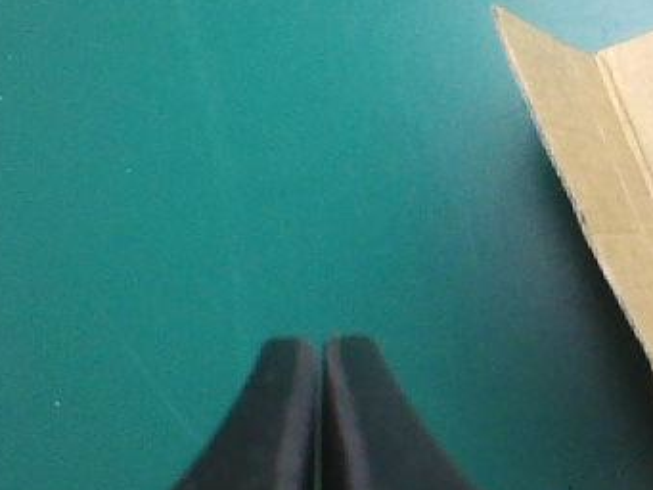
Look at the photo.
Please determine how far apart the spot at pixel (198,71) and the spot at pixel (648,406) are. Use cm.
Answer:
21.3 cm
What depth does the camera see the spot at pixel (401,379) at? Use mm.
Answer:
350 mm
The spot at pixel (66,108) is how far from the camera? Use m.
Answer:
0.403 m
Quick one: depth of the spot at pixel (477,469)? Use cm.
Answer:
33.9 cm
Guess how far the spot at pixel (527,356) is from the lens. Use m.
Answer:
0.338 m
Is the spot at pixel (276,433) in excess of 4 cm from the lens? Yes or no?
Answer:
yes
